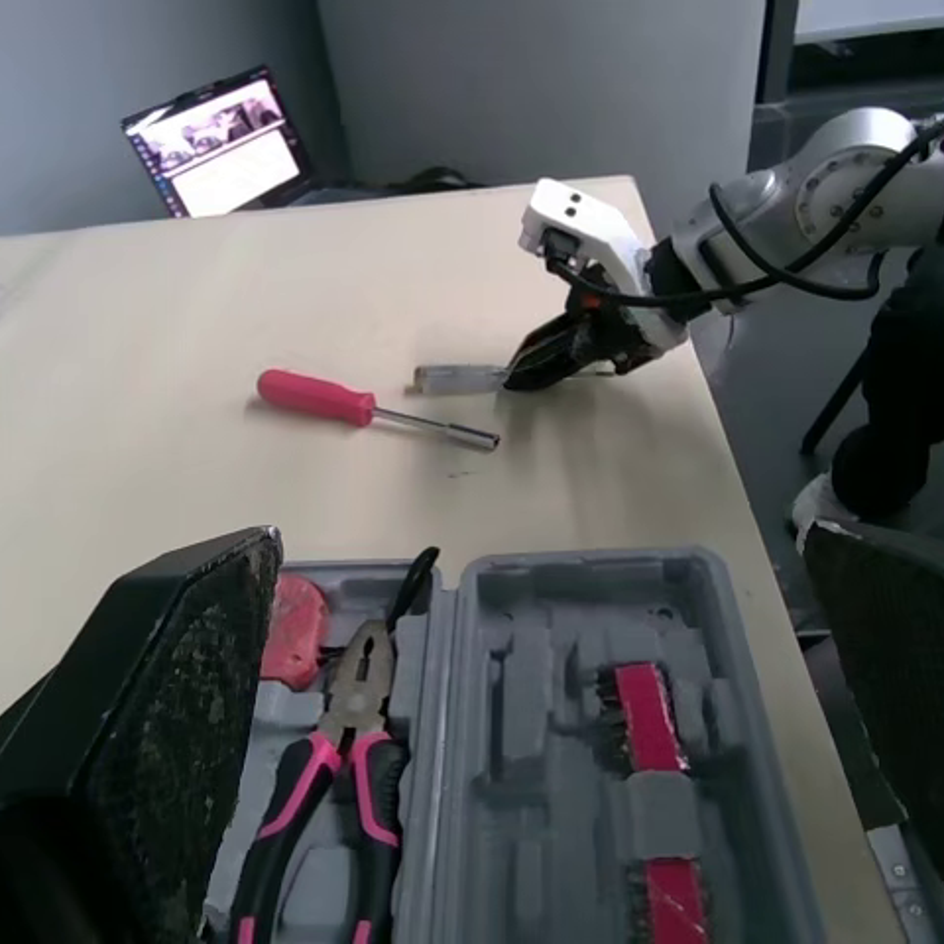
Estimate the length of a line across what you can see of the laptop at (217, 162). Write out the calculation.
Physical size: about 21.5 cm
Edge pixels: (156, 188), (296, 131)
Size in pixels = sqrt((296 - 156)^2 + (188 - 131)^2) = 151 px
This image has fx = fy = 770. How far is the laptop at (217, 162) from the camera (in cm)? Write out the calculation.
Distance = focal length * physical size / size in pixels = 770 * 21.5 / 151 = 109.6 cm
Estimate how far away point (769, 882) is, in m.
0.236
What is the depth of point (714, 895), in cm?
24.2
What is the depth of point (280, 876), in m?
0.255
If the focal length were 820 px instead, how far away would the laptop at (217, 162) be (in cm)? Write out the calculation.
Distance = focal length * physical size / size in pixels = 820 * 21.5 / 151 = 116.8 cm
